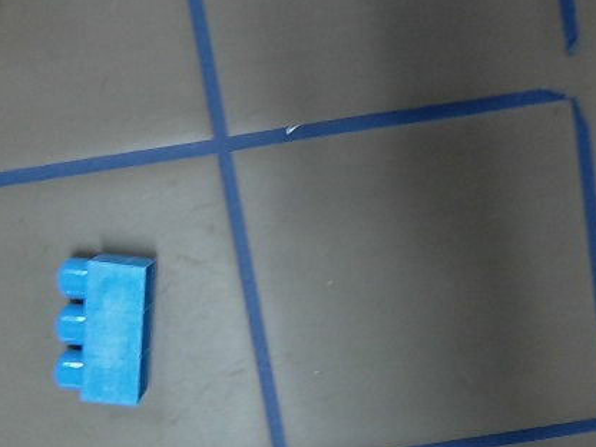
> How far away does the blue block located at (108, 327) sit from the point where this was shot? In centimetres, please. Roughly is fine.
about 43 cm
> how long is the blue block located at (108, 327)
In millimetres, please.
about 96 mm
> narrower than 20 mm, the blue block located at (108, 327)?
no
